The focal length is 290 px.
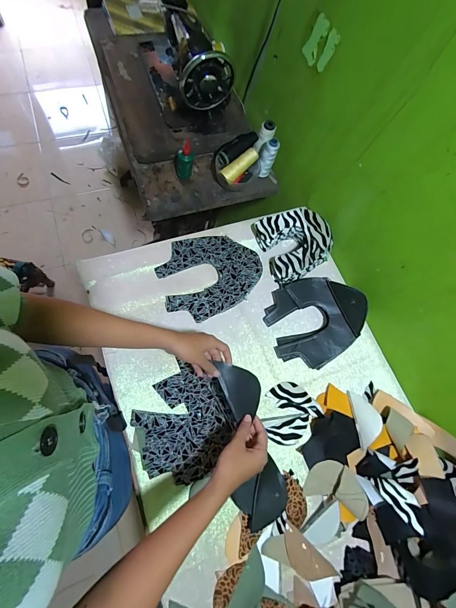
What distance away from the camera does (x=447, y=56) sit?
0.41 metres

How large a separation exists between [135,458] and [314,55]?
917mm

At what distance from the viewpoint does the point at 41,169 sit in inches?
56.06

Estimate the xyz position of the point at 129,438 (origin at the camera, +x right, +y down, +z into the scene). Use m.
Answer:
(-0.191, 0.250, 0.570)

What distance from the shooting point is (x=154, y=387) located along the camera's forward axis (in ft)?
2.01

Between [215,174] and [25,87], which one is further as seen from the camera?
[25,87]

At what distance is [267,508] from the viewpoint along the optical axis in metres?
0.58

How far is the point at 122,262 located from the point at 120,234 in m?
0.91

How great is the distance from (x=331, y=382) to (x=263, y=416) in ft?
0.56

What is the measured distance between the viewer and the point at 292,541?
58.8cm

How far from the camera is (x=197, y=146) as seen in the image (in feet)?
2.62

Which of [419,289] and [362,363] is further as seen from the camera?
[362,363]

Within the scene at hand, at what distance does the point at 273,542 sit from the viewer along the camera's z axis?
581 mm

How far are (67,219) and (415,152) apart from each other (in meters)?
1.46

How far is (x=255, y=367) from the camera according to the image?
2.201ft

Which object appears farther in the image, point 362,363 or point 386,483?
point 362,363

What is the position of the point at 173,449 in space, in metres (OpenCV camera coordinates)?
(-0.109, 0.271, 0.582)

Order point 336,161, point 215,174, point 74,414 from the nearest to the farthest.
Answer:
point 74,414
point 336,161
point 215,174

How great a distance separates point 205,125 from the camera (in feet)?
2.66

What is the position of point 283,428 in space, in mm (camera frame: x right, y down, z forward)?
(107, 248, 639)

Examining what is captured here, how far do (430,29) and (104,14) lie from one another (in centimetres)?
98.2

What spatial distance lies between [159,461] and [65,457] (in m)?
0.33

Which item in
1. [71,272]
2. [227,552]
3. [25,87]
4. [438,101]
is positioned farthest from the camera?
[25,87]
